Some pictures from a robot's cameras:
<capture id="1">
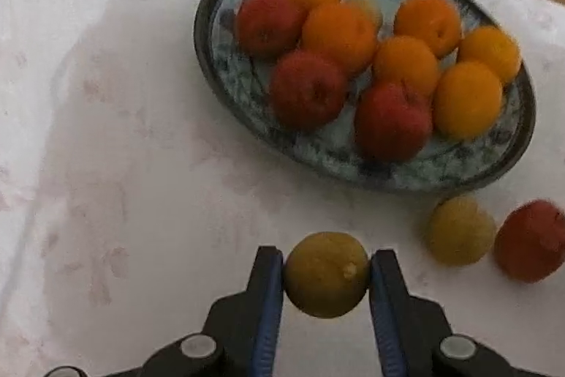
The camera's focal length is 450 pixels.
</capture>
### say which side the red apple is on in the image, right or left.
right

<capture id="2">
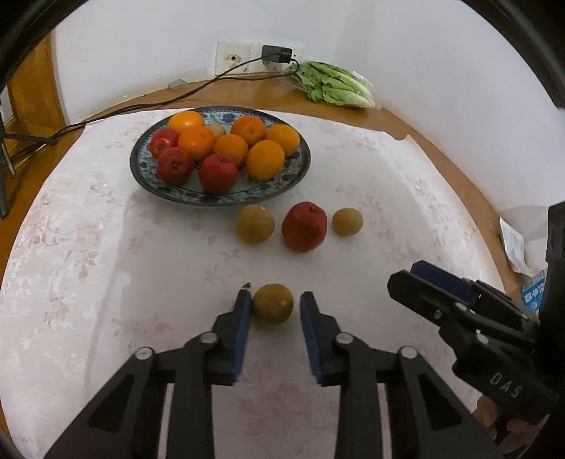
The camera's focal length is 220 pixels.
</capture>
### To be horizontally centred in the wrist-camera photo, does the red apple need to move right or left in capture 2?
right

